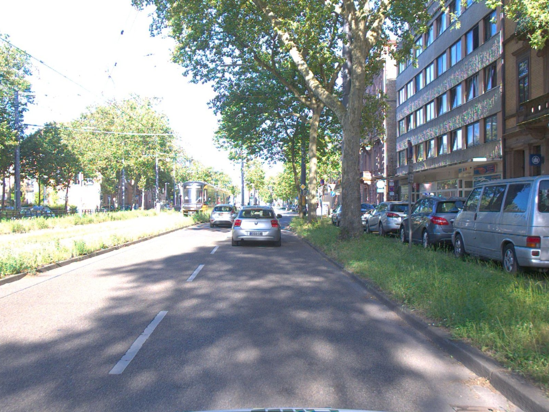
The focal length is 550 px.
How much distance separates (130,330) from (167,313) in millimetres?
1092

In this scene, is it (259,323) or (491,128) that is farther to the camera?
(491,128)

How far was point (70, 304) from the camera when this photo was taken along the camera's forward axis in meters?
8.38

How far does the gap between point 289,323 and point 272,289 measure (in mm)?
2729

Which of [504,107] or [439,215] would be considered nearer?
[439,215]

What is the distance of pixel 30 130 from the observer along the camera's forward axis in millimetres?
55958

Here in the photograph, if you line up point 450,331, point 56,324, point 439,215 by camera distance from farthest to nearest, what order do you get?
1. point 439,215
2. point 56,324
3. point 450,331

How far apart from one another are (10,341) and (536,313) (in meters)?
5.93

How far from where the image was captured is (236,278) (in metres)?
11.5

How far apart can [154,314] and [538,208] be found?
6.76m

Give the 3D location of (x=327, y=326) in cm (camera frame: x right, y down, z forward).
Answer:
(67, 147, 713)

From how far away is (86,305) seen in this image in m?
8.30

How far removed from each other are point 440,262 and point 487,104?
79.0ft

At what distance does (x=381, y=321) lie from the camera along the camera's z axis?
7.58 meters

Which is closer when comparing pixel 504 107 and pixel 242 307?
pixel 242 307

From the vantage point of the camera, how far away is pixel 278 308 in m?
8.27

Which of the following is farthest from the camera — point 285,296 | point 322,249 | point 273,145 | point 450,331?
point 273,145

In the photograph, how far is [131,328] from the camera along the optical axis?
6789 mm

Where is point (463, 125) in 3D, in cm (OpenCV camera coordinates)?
(1207, -492, 3552)

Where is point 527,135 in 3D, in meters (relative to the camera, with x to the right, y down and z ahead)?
(12.43, -3.28, 27.36)

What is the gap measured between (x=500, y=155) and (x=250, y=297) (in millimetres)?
24768

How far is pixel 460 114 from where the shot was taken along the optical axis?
118ft

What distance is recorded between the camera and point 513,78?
28.8 m
